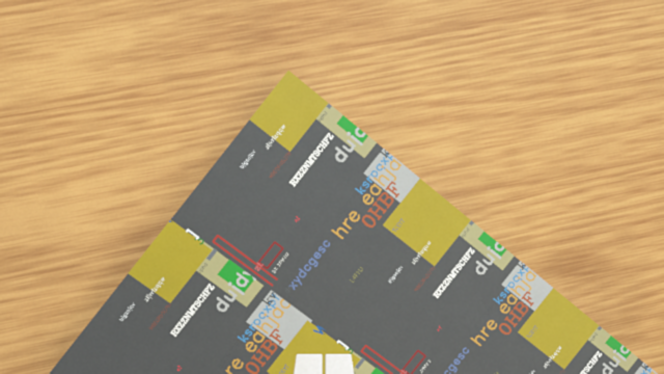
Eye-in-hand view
Operator: What's the range from the camera to the surface at (139, 369)? Give it in inches.
Robot: 7.4 inches, roughly.
Operator: What's the range from the camera to the surface at (611, 231)? Give it in inches.
Robot: 8.5 inches, roughly.
Operator: What's the range from the camera to the surface at (119, 39)? Give it in inches.
Robot: 7.3 inches, roughly.
